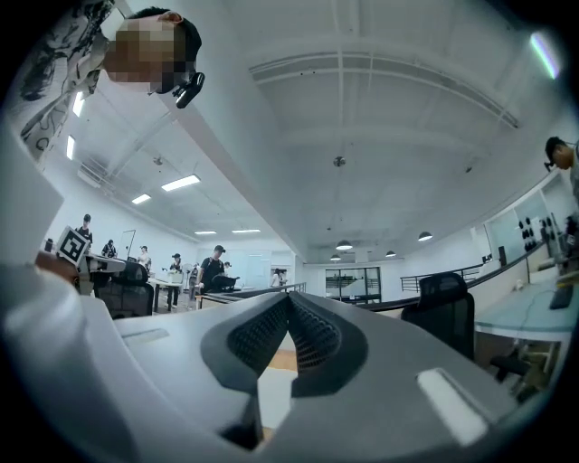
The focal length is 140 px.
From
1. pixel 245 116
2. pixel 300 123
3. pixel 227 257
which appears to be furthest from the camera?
pixel 227 257

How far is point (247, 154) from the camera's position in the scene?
54.52 inches

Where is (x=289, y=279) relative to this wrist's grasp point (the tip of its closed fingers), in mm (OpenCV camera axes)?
(4, 2091, 5129)

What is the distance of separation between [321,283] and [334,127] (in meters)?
6.32

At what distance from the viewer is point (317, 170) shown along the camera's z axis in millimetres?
3038

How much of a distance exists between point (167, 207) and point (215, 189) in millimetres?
2907

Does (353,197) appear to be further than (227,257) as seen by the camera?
No

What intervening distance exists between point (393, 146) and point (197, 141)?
3.29m

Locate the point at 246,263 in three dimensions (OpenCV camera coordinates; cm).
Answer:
(-180.8, 159.9, 557.4)

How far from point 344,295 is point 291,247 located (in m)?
4.22

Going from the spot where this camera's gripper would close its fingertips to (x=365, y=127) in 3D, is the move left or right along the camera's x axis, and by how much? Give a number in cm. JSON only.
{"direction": "right", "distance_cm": 136.7}

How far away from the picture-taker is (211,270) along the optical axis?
2492mm

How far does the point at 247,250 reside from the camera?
229.23 inches

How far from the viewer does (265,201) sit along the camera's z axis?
1.89 metres

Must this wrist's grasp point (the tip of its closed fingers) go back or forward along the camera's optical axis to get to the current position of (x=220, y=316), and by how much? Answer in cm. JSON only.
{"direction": "back", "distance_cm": 4.2}

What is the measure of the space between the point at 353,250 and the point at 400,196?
3518 mm

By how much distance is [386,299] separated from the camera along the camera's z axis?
18.183ft

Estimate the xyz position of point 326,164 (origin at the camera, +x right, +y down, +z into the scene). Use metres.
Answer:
(0.825, -1.382, 2.853)

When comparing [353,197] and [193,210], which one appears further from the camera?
[193,210]

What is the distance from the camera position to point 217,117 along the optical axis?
87.5cm

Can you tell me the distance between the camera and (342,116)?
6.019 ft

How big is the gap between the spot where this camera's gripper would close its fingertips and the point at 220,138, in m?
1.27

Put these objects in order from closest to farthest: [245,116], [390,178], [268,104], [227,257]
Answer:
[245,116] → [268,104] → [390,178] → [227,257]

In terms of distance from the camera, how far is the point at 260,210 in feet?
6.79

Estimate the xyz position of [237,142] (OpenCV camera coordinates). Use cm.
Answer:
(-51.2, -83.0, 119.2)

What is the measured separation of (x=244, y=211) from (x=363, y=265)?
20.379 feet

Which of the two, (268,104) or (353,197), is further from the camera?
(353,197)
